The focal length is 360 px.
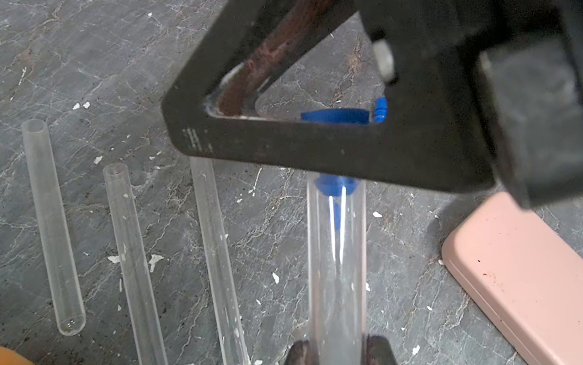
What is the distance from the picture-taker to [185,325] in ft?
0.785

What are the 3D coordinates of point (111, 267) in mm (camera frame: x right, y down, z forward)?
(-115, 51, 258)

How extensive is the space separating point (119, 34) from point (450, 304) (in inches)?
13.90

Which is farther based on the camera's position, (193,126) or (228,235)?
(228,235)

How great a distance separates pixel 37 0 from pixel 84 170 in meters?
0.193

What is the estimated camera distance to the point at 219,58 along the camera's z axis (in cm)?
9.6

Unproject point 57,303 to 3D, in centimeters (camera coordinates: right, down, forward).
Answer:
(-13.6, 6.6, 23.8)

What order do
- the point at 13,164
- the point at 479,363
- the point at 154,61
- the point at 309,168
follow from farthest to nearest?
the point at 154,61 > the point at 13,164 > the point at 479,363 > the point at 309,168

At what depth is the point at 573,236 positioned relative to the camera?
0.257 metres

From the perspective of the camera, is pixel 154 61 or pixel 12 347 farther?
pixel 154 61

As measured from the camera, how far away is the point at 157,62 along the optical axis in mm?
332

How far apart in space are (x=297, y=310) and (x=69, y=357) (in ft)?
0.438

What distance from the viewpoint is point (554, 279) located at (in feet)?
0.703

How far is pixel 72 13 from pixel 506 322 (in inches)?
17.15

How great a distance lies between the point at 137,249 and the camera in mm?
254

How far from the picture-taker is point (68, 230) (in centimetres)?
26.7

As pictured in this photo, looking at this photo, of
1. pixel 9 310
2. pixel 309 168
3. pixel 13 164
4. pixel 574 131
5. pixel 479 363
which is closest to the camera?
pixel 574 131

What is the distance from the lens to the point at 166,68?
1.079ft

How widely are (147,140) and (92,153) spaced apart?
0.039 metres

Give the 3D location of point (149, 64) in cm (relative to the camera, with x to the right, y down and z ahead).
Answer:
(-12.2, -9.9, 33.2)

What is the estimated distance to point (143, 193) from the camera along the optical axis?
278 mm

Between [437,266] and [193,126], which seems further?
[437,266]

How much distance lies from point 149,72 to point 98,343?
0.661 feet
